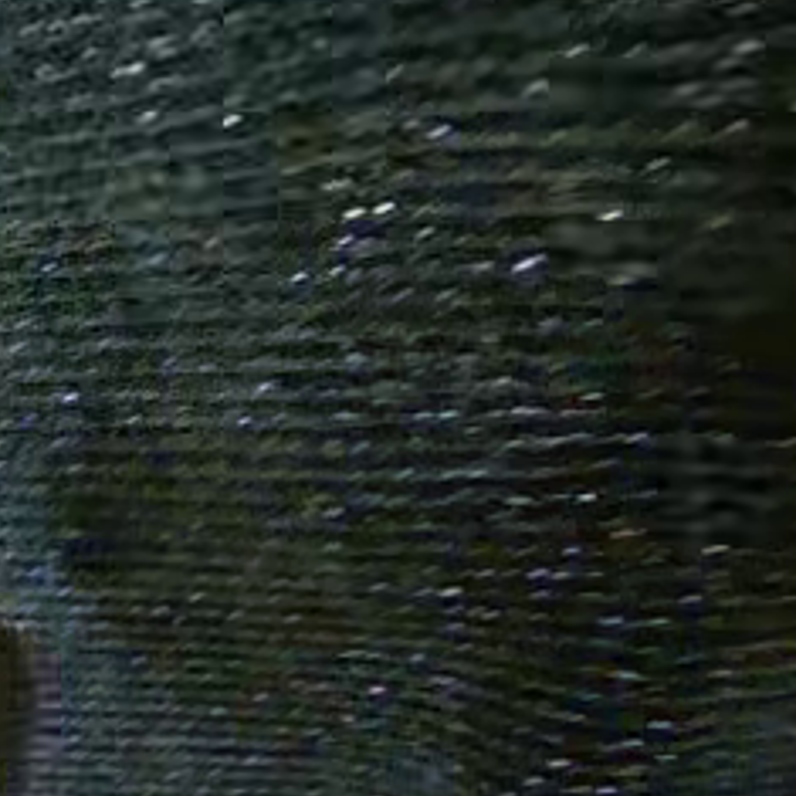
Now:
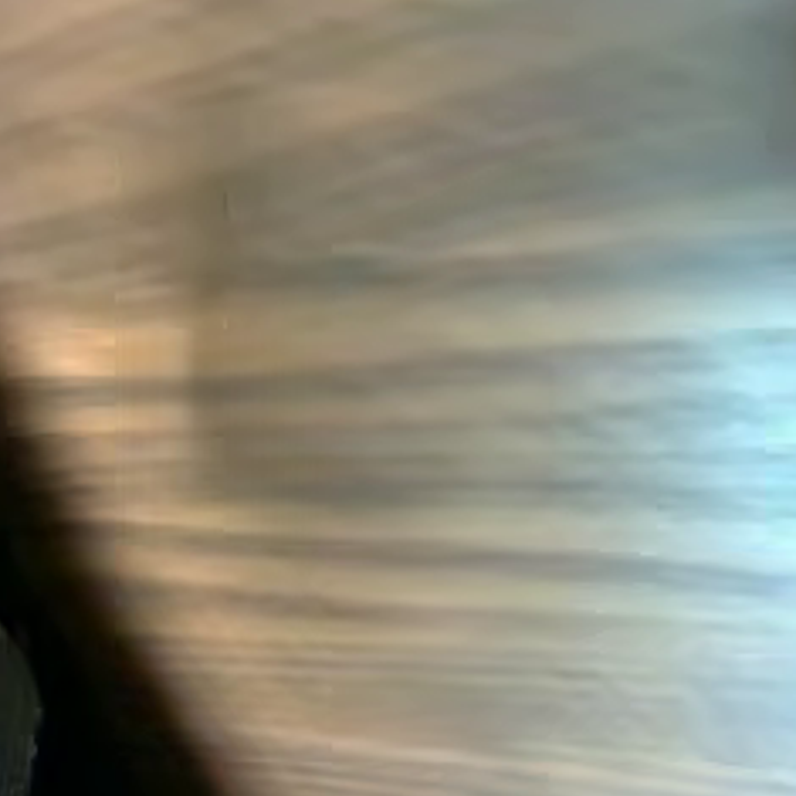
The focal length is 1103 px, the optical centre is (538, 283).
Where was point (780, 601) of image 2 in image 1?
out of view
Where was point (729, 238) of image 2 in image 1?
out of view
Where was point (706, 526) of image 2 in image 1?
out of view
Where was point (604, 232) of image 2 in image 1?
out of view
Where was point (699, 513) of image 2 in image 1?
out of view
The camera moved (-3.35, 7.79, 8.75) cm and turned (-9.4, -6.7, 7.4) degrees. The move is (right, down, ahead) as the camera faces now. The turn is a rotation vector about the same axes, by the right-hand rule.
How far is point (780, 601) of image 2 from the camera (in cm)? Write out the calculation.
In image 1: out of view, so can't triangulate
Estimated depth ≈ 10.5 cm
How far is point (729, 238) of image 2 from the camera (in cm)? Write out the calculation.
In image 1: out of view, so can't triangulate
Estimated depth ≈ 8.7 cm
